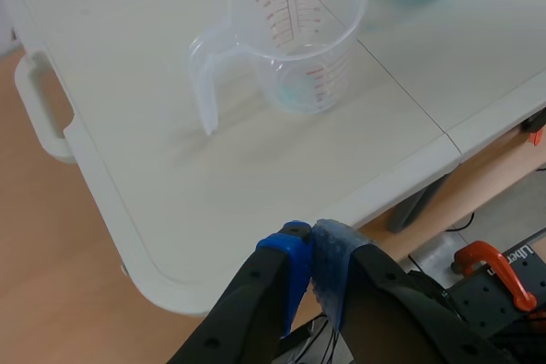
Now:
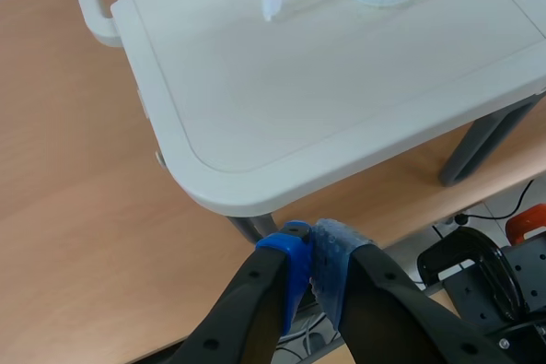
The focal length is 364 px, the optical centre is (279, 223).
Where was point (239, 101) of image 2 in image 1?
[192, 214]
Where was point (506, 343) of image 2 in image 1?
out of view
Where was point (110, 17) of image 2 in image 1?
[62, 137]
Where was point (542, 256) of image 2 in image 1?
[485, 289]
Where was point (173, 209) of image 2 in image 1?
hidden
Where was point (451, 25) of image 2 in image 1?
[367, 125]
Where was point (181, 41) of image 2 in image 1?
[132, 160]
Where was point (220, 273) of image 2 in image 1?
hidden
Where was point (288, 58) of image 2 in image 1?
[231, 168]
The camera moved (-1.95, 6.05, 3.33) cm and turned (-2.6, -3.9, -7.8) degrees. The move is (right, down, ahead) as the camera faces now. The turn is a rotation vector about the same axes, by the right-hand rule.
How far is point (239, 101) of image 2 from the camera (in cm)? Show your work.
Same point in image 1: (192, 214)
Lens distortion: small
Corrected for the turn = (192, 214) rotated by (2.6, 3.9, 7.8) degrees = (221, 188)
Parallax in y = 188 - 101 = 87 px
Pixels from centre = 188 - 223 = -35 px
Depth = (focal length * move down - pixels from centre * move ahead) / parallax = (364 * 6.05 - (-35) * 3.33) / 87 = (2202.2 - (-116.55)) / 87 = 2318.75 / 87 = 26.7 cm
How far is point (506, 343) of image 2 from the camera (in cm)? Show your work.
Same point in image 1: out of view, so can't triangulate
Depth ~ 37.7 cm
